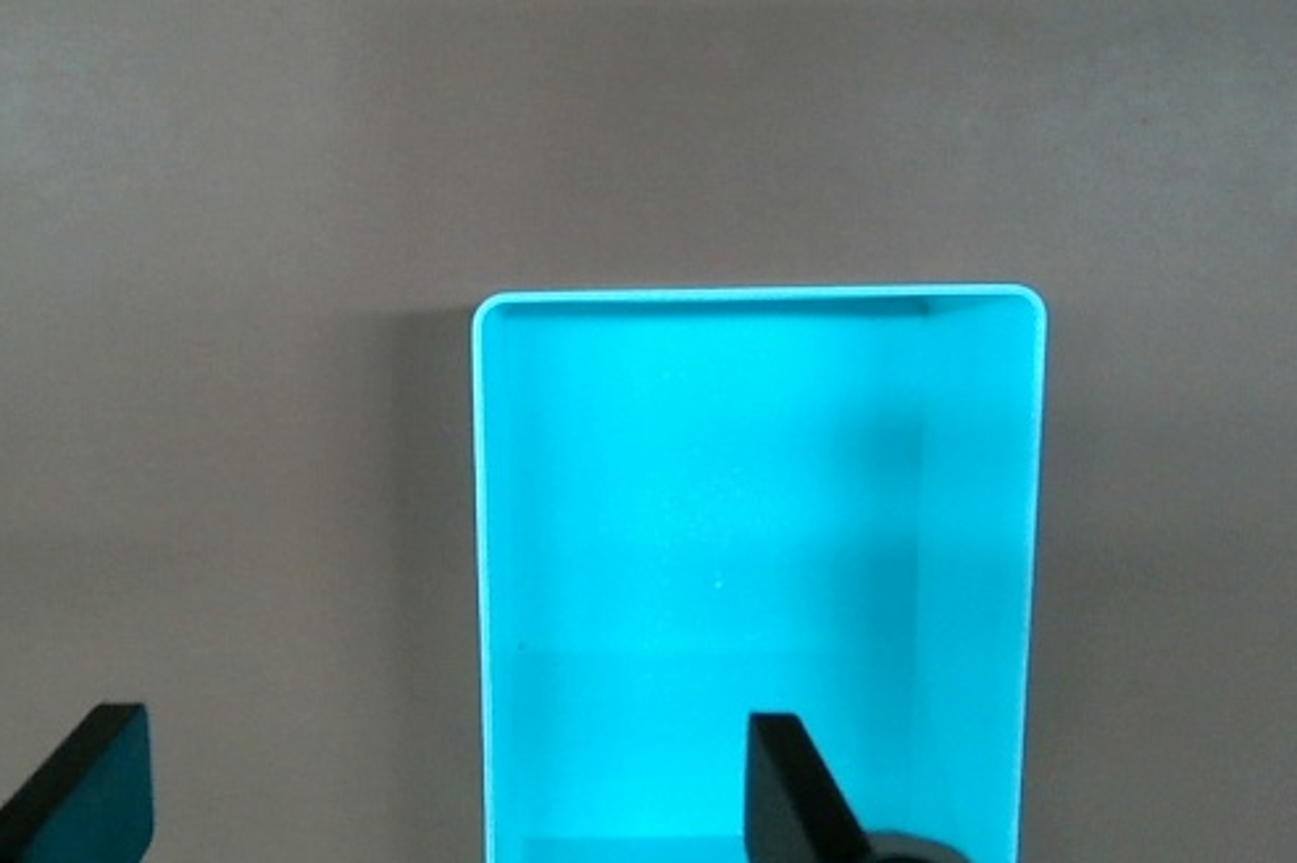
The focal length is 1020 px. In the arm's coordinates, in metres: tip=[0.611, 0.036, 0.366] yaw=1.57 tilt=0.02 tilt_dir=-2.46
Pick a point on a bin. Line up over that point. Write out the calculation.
Bin: pixel (727, 519)
Going straight down, the gripper lands at: (503, 411)
Gap right in the picture ≈ 0.116 m
Gap up in the picture ≈ -0.064 m
Picture right, in the arm's axes = (cos(yaw), sin(yaw)) = (cos(1.57), sin(1.57)) = (0.001, 1.000)
Picture up, in the arm's axes = (-sin(yaw), cos(yaw)) = (-1.000, 0.001)
Move = gap right * picture right + gap up * picture up = 0.116 * (0.001, 1.000) + (-0.064) * (-1.000, 0.001) = (0.064, 0.116) m
Target = tip + move = (0.611, 0.036) + (0.064, 0.116) = (0.675, 0.152) m
Length of the move = sqrt(0.064^2 + 0.116^2) = 0.132 m
Lined up before the move (within 0.02 m)? 0.132 >= 0.02, so no
